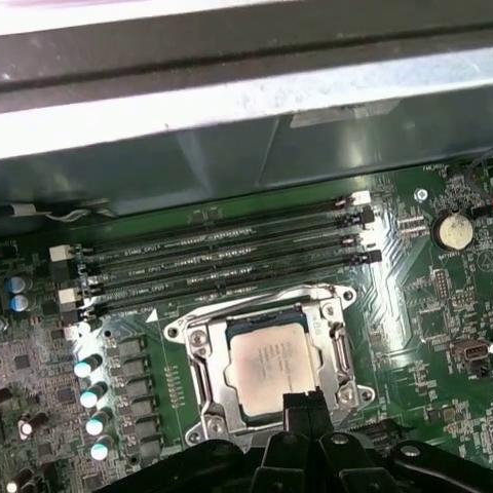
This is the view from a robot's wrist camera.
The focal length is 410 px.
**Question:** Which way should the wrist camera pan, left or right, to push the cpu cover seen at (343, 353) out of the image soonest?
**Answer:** left

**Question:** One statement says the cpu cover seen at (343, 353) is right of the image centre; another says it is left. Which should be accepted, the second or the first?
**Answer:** the first

